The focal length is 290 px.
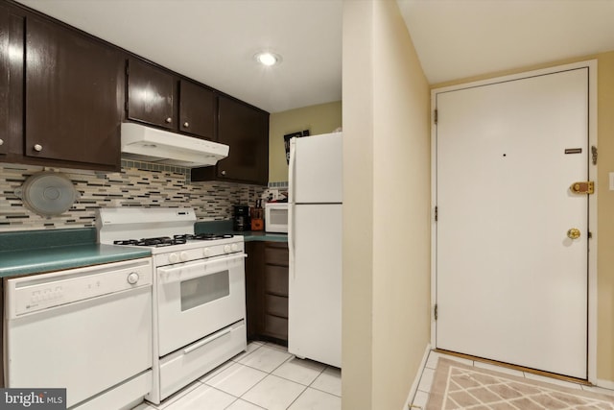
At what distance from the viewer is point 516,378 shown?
204 cm

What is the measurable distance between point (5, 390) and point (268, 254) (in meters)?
1.64

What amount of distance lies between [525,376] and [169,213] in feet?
9.73

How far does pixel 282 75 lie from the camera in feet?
7.72

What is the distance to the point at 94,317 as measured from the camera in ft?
4.92

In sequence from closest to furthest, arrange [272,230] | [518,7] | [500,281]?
1. [518,7]
2. [500,281]
3. [272,230]

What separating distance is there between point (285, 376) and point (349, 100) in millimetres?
1866

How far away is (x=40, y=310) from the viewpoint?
130cm

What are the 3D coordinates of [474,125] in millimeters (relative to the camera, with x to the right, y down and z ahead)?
(1328, -632, 2322)

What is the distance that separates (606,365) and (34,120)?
3.77m

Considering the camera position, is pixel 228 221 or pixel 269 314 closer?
pixel 269 314

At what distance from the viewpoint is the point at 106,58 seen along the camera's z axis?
1844 mm

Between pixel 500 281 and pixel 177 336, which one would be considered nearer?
pixel 177 336

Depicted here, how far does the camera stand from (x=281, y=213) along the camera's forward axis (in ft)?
8.77

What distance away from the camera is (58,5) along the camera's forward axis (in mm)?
1519

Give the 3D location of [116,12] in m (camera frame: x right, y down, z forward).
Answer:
(-1.03, -1.04, 1.58)

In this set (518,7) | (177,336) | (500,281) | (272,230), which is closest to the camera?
(518,7)

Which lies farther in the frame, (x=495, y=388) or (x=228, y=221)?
(x=228, y=221)

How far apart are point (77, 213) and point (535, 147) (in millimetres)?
3254

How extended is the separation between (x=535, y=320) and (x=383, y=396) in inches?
62.0

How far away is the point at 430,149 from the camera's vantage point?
8.07 feet

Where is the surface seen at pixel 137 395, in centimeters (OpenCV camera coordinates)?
(-97, 109, 167)

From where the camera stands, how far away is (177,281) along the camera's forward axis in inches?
73.7
